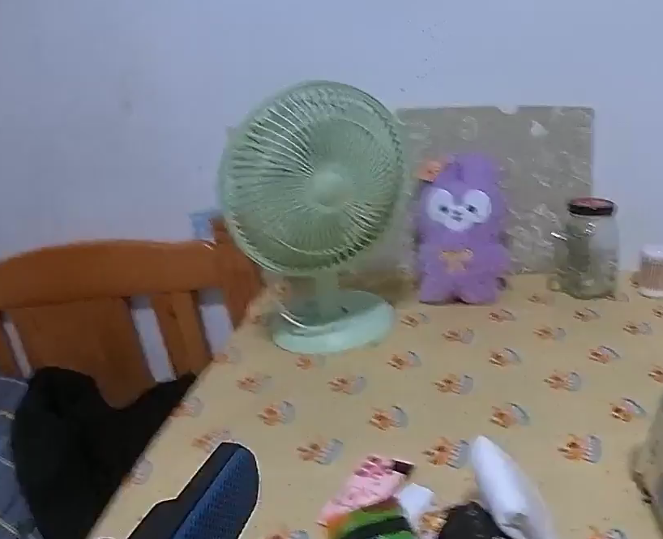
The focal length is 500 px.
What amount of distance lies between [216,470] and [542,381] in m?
0.464

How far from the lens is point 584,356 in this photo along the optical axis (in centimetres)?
51.6

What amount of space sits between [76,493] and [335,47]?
841mm

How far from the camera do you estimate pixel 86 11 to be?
0.794 metres

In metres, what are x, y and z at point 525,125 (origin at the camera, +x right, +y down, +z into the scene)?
(0.294, -0.233, 0.721)

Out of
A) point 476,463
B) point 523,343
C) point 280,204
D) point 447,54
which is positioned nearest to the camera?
point 476,463

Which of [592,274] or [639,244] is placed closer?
[592,274]

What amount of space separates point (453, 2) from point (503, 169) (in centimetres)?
28.5

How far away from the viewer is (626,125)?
680 mm

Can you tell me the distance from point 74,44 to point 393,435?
2.986 ft

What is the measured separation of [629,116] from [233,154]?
1.997 ft

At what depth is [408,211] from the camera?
801 mm

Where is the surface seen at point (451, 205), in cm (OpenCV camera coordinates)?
(17.2, -9.4, 70.8)

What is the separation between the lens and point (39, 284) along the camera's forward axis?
0.974m

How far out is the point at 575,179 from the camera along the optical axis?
28.69 inches

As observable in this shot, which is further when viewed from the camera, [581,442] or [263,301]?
[263,301]

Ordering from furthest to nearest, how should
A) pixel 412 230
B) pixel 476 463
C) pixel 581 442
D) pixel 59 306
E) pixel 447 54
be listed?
1. pixel 59 306
2. pixel 412 230
3. pixel 447 54
4. pixel 581 442
5. pixel 476 463

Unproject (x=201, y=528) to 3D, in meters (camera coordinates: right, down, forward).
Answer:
(-0.028, 0.048, 0.085)

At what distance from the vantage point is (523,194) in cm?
75.5

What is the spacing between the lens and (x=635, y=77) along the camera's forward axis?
0.652 m

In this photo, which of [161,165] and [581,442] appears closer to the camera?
[581,442]

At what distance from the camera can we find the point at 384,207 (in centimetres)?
58.6

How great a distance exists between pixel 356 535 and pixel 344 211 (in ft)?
1.156
